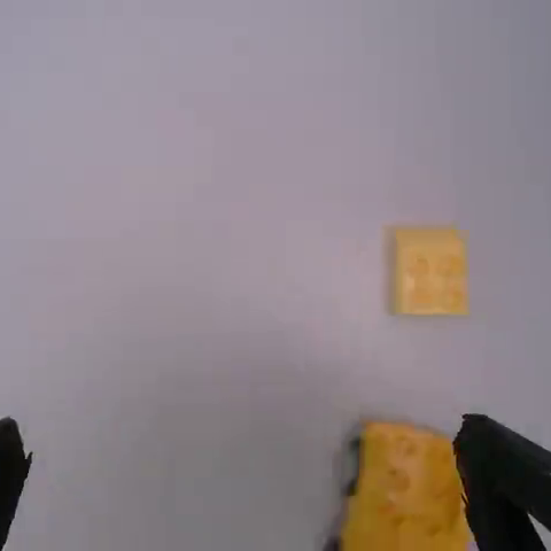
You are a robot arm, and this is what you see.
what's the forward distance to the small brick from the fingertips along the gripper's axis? 0.132 m
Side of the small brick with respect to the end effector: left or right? right
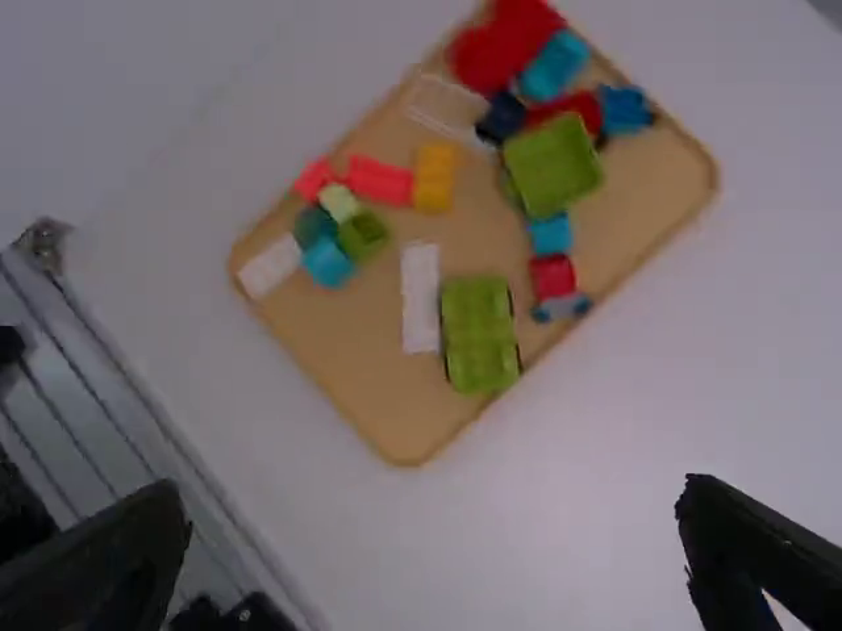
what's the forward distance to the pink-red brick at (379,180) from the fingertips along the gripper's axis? 0.394 m
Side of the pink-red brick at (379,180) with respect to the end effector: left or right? left
